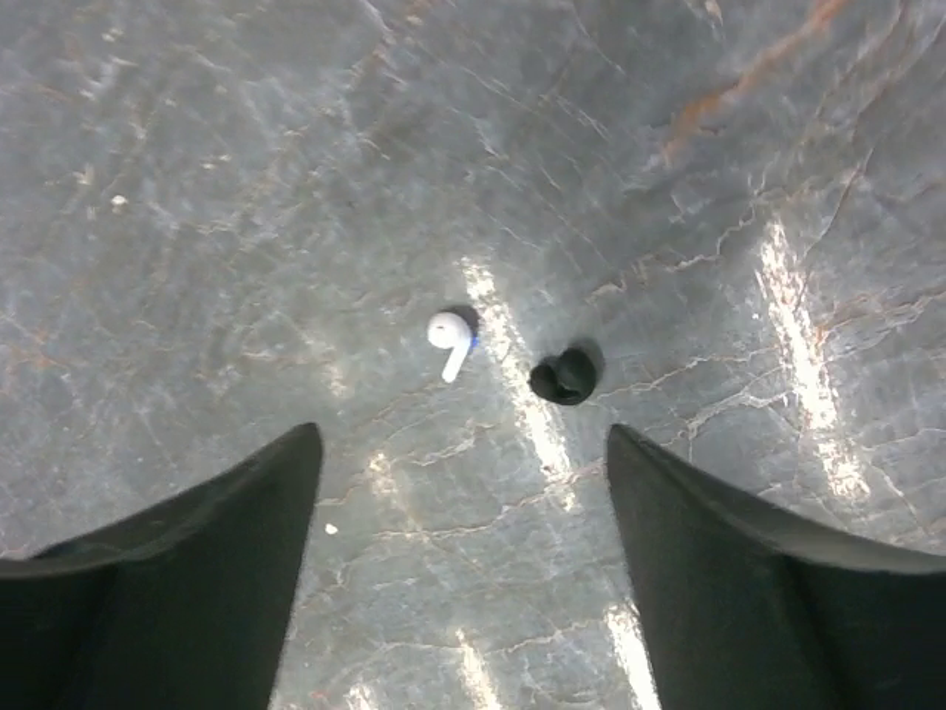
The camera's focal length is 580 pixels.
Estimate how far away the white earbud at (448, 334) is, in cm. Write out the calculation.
Actual span: about 2.4 cm
Endpoints: (441, 312), (460, 365)
Span in pixels = sqrt((460 - 441)^2 + (365 - 312)^2) = 56 px
Depth = focal length * actual span / span in pixels = 580 * 2.4 / 56 = 24.9 cm
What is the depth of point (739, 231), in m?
0.199
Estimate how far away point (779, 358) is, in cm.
20.7
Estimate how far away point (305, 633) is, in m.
0.347
